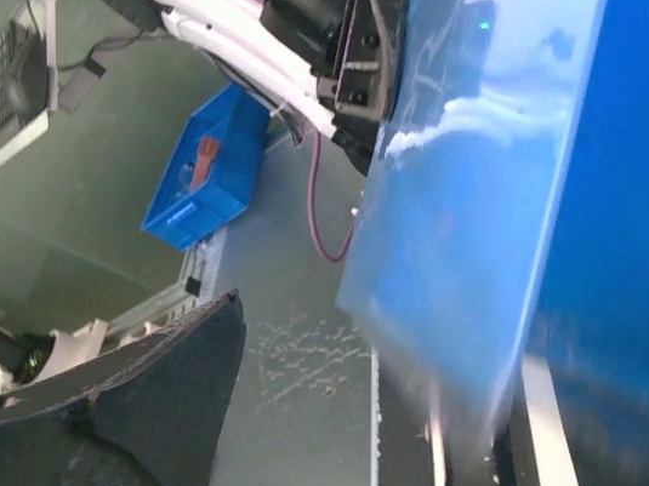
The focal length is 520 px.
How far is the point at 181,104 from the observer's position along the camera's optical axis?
1.62m

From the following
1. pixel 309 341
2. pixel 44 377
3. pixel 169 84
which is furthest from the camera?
pixel 169 84

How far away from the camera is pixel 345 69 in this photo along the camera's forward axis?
0.899 ft

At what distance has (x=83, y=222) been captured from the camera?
1711 mm

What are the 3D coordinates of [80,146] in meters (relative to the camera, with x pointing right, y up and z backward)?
(-0.691, 0.279, -1.607)

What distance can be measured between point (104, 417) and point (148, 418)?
1.4 centimetres

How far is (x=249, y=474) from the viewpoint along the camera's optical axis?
0.60m

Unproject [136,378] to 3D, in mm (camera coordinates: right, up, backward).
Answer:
(-30, -22, -90)

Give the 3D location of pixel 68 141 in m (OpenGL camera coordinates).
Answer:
(-0.715, 0.289, -1.588)

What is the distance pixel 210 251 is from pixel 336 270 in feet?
1.16

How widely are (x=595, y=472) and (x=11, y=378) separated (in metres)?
1.09

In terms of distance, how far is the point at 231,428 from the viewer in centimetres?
66.9

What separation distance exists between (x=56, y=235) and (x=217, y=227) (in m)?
0.96

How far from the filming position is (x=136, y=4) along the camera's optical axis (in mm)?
480

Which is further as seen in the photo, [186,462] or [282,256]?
[282,256]

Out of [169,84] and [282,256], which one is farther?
[169,84]

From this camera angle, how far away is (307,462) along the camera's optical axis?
54.7cm

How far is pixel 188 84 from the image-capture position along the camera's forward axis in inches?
62.78

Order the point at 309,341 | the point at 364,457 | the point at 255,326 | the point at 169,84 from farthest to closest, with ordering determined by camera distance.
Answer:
the point at 169,84, the point at 255,326, the point at 309,341, the point at 364,457

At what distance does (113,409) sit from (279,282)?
667mm

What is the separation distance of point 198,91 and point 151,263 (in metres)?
0.60

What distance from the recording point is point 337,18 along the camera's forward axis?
0.34m

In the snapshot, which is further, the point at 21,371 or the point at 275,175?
the point at 21,371
